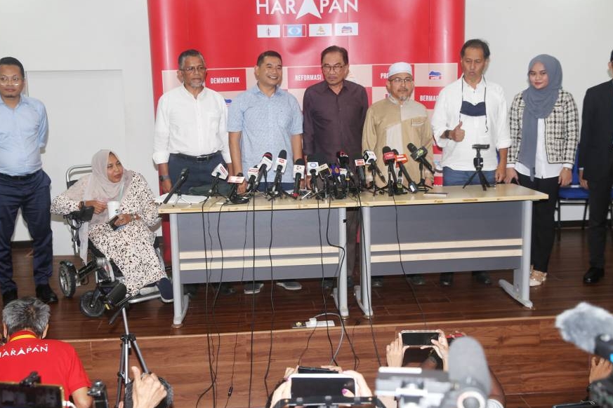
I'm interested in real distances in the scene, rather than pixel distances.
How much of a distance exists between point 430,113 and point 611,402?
4.77 metres

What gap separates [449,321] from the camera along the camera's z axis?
3.98m

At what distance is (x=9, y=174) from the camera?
14.5ft

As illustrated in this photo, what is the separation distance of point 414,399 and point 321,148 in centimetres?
361

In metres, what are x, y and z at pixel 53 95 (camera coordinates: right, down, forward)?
(-2.61, -1.12, 6.19)

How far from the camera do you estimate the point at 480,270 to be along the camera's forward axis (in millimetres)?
4575

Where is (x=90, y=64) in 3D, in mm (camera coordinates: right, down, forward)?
(-2185, -1413, 6091)

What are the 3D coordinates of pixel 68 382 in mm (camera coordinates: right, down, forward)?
(-938, 704, 2384)

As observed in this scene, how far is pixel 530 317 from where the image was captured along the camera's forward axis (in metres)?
4.01

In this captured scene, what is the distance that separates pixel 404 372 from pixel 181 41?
184 inches

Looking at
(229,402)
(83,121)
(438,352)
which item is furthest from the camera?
(83,121)

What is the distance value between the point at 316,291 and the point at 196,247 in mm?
1123

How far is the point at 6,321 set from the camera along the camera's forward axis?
8.35 feet

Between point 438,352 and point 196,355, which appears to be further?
point 196,355

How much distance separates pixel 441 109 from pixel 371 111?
53 centimetres

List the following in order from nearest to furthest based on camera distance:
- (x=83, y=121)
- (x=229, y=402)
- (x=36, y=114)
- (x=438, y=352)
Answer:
(x=438, y=352) → (x=229, y=402) → (x=36, y=114) → (x=83, y=121)

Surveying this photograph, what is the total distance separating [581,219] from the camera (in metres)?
6.77

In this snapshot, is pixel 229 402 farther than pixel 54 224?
No

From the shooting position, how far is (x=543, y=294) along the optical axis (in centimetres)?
449

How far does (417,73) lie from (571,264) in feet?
7.25

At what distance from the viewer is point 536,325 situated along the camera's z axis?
397 cm

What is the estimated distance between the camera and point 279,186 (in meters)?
4.17
